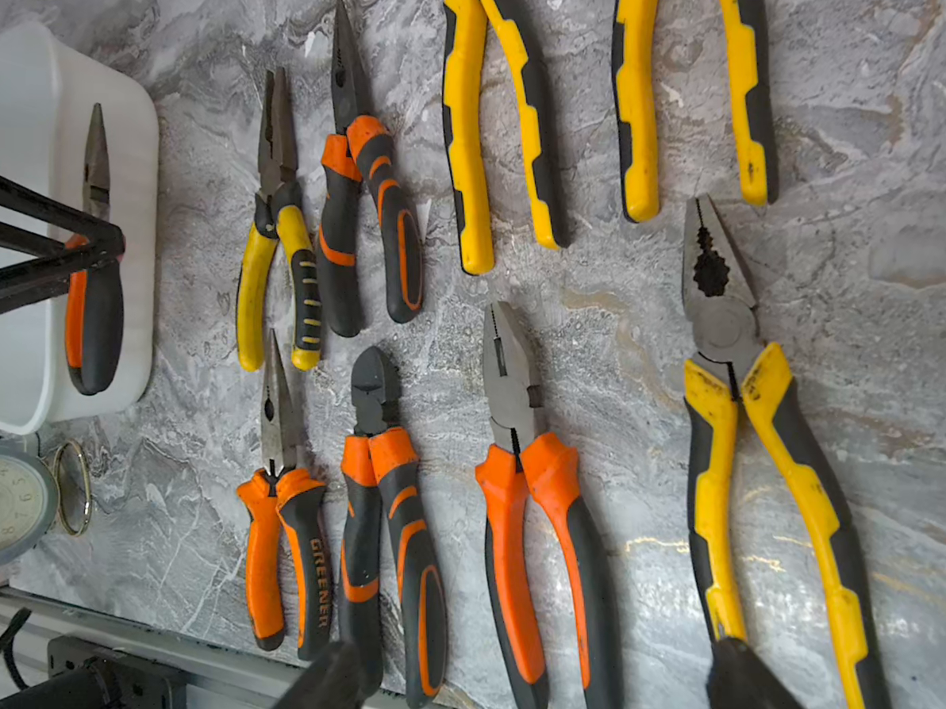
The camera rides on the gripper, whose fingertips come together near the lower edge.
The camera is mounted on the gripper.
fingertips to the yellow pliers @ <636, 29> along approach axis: 16.3 cm
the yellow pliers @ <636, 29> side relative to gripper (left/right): right
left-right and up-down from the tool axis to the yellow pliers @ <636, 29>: right by 3.2 cm; up by 10.5 cm
